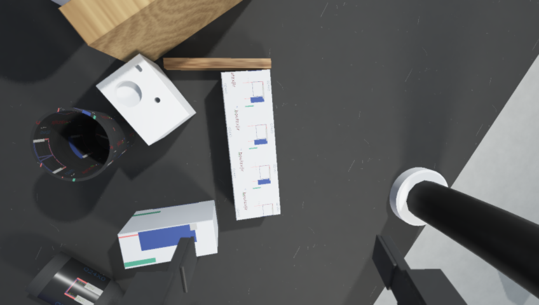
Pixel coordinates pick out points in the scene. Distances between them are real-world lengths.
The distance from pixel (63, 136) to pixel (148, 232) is 13.2 centimeters.
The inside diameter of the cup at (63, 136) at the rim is 6.2 centimeters.
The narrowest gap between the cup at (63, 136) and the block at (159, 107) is 1.2 centimeters.
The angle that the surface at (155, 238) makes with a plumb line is 90 degrees.
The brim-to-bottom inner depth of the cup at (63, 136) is 9.8 centimeters.
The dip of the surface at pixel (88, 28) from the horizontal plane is 0 degrees.
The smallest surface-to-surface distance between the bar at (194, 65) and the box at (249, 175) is 0.5 centimeters.
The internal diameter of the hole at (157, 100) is 0.6 centimeters.
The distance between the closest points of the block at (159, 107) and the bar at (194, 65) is 0.5 centimeters.
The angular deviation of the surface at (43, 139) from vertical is 6 degrees.
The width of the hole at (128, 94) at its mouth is 2.6 centimeters.
